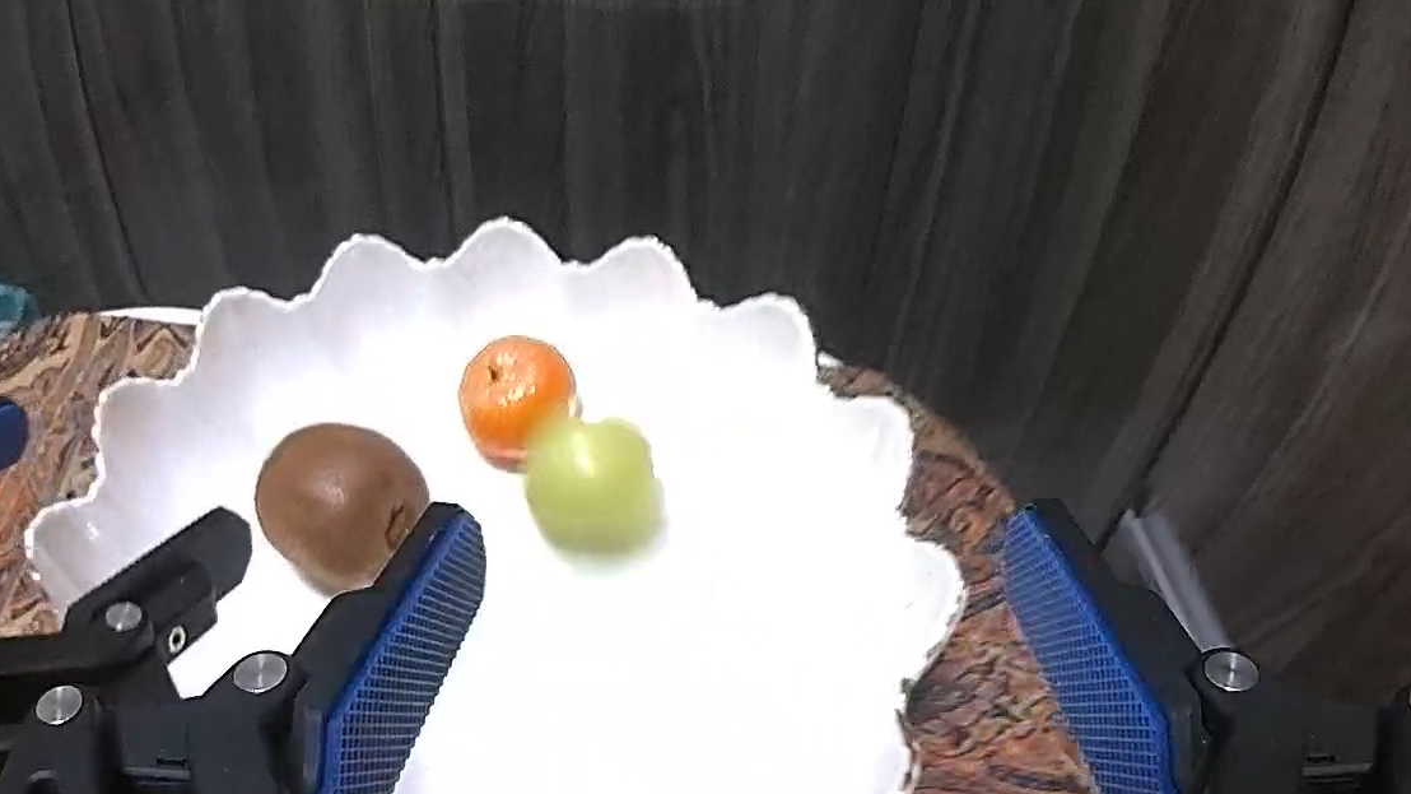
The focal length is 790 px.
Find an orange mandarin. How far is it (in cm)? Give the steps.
Position in the image: (518, 397)
Opposite edges: (471, 441), (555, 347)
Apparent span = sqrt((555 - 471)^2 + (441 - 347)^2) = 126 px
Real span: about 4.8 cm
Depth = focal length * real span / apparent span = 790 * 4.8 / 126 = 30.1 cm
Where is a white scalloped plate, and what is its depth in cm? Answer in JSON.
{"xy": [732, 693], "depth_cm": 21.9}
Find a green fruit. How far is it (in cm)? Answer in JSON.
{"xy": [595, 483], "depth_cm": 24.7}
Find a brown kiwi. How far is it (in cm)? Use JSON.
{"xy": [340, 490], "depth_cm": 21.6}
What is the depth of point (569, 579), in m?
0.256
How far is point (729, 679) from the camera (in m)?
0.224
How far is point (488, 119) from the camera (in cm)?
63.3
